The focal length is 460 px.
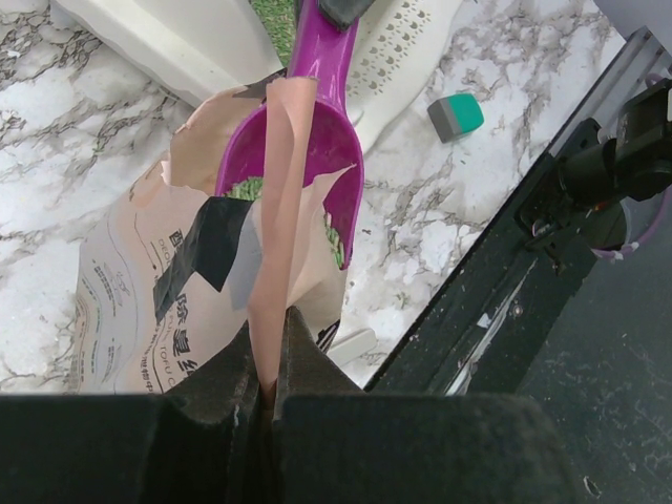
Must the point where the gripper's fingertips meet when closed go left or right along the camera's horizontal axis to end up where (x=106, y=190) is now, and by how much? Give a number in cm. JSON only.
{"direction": "left", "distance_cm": 16.3}

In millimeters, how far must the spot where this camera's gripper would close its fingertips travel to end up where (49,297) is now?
255

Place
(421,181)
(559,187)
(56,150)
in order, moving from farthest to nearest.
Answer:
(559,187) > (421,181) > (56,150)

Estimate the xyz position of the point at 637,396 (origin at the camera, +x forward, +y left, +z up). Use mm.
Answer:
(541, -344, -165)

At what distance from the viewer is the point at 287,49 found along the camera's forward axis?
303mm

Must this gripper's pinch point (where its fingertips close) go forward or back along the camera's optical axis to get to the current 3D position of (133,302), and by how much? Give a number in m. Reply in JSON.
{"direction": "forward", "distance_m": 0.055}

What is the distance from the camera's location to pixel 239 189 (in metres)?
0.184

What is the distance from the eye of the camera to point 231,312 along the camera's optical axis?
0.144 m

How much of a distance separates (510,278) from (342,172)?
0.366 m

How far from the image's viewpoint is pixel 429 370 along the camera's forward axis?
1.437 feet

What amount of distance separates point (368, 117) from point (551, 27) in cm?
40.7

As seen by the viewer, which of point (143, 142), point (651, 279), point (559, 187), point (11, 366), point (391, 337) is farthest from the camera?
point (651, 279)

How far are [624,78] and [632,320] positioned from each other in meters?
0.337

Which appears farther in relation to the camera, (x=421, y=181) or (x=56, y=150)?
(x=421, y=181)

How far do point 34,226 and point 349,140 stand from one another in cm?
27.1

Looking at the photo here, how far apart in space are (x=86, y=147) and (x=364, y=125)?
221 mm

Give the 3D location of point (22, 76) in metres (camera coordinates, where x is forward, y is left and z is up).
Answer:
(0.338, 0.247, 0.139)

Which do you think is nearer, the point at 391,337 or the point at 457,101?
the point at 391,337

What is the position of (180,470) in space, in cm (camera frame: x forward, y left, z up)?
(3.8, 1.4, -1.9)

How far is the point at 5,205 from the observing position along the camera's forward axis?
12.44 inches

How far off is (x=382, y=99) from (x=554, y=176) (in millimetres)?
280

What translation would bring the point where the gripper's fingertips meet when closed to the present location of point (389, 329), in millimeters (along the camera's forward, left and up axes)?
(280, -67, -51)

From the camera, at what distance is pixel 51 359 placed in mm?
309

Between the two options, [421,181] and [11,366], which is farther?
[421,181]

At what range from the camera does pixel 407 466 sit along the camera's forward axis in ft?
0.103

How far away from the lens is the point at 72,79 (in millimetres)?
353

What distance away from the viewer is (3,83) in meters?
0.331
